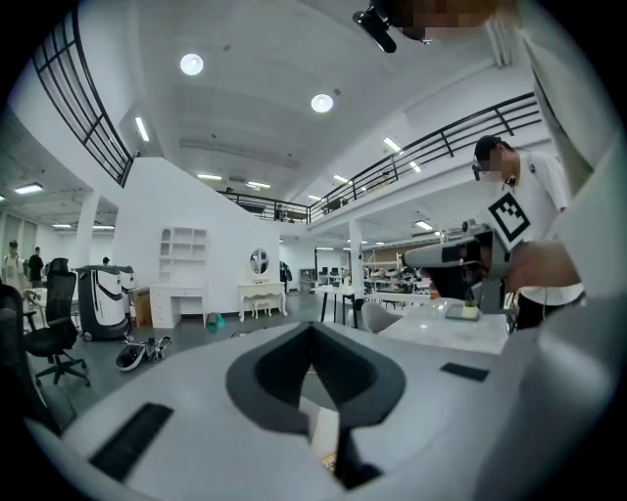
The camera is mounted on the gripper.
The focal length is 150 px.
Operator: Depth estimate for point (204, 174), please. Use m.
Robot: 6.16
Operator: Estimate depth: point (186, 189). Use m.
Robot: 2.60
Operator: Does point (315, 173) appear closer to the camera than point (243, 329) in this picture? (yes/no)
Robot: no
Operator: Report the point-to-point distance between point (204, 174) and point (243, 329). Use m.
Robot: 7.91
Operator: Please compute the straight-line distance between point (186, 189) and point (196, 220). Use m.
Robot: 0.81
